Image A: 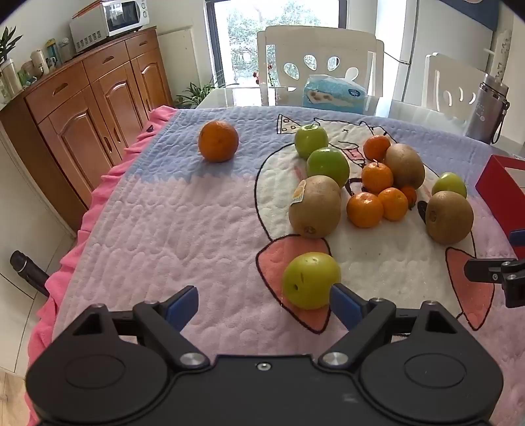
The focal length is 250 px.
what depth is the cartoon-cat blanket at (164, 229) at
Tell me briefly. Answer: The camera is 24.5 centimeters from the cartoon-cat blanket at (164, 229).
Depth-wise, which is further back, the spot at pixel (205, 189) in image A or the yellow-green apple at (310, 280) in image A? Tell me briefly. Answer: Probably the spot at pixel (205, 189) in image A.
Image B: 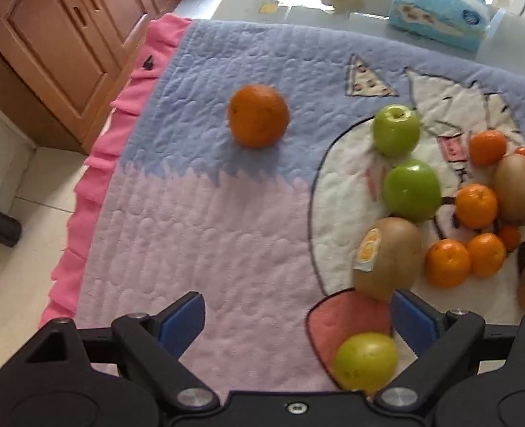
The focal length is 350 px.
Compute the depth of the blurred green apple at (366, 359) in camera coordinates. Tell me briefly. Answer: About 21.3 centimeters.
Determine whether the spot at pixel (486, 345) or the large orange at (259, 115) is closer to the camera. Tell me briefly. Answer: The spot at pixel (486, 345) sits closer.
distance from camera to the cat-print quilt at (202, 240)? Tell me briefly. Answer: Its depth is about 29.0 centimeters.
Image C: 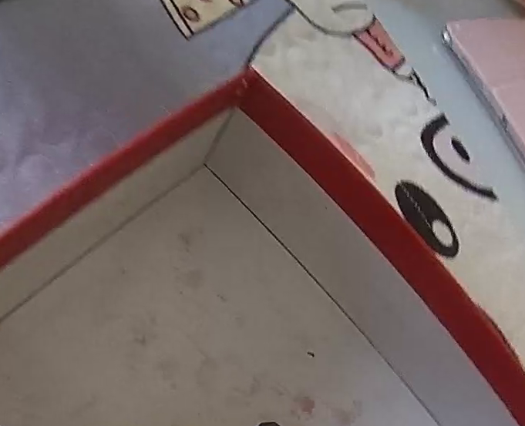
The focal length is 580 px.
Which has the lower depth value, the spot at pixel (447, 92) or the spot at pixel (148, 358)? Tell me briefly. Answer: The spot at pixel (148, 358) is closest.
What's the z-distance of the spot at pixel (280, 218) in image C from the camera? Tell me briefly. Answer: The depth is 24.6 centimeters.
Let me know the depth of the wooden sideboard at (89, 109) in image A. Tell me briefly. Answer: About 84.0 centimeters from the camera.
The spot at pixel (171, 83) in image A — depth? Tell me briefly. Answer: That's 158.3 centimeters.
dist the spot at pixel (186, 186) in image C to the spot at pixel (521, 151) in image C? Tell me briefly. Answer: Around 27.8 centimeters, point to point.
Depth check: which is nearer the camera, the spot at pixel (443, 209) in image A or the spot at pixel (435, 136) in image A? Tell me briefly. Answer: The spot at pixel (443, 209) in image A sits closer.
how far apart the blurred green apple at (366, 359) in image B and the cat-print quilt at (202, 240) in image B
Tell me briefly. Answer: roughly 16.1 centimeters
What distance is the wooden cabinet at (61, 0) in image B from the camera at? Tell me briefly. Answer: 84.9 centimeters or so.
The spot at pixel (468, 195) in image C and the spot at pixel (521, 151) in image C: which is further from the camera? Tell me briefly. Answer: Farther: the spot at pixel (521, 151) in image C
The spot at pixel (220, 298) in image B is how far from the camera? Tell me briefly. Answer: The spot at pixel (220, 298) in image B sits about 27.4 centimeters away.
